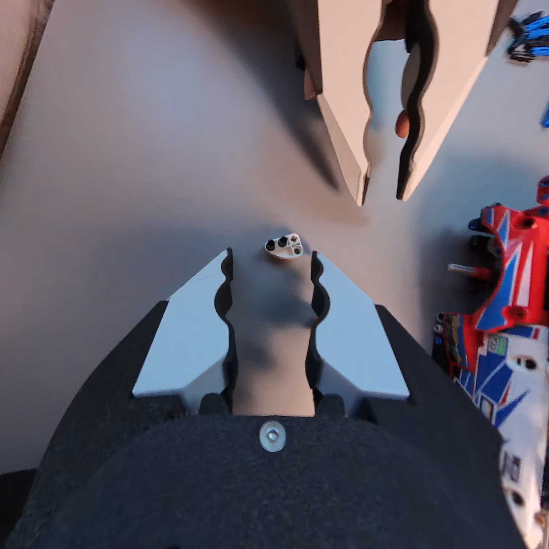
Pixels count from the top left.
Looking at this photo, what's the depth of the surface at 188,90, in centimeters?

Approx. 15.9cm

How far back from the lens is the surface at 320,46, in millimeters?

Approx. 101mm

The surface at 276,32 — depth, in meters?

Approx. 0.166m

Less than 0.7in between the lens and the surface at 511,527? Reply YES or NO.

NO

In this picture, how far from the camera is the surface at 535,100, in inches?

Approx. 7.0in

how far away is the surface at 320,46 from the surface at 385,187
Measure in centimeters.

Approx. 9.5cm

